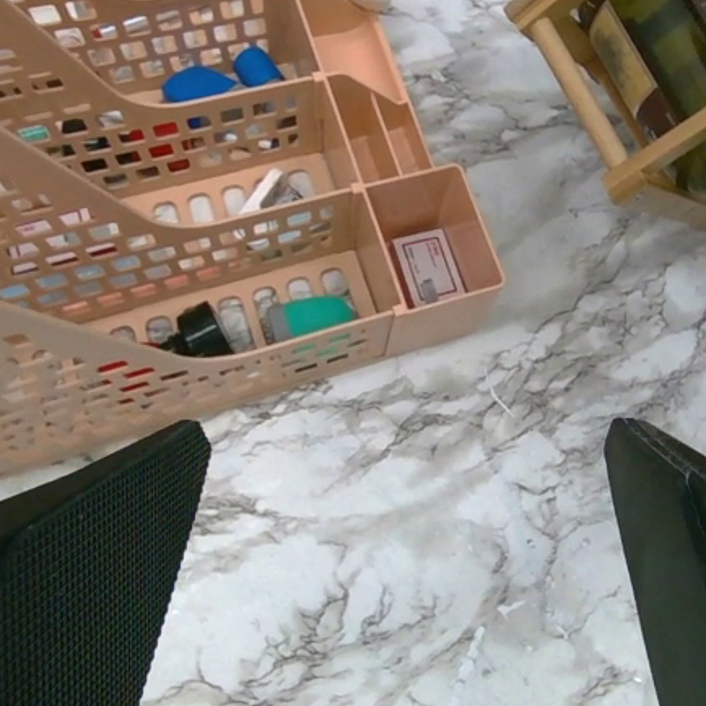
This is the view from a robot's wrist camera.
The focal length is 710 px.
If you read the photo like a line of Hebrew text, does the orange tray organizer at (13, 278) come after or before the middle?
after
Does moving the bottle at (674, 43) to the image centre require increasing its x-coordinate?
no
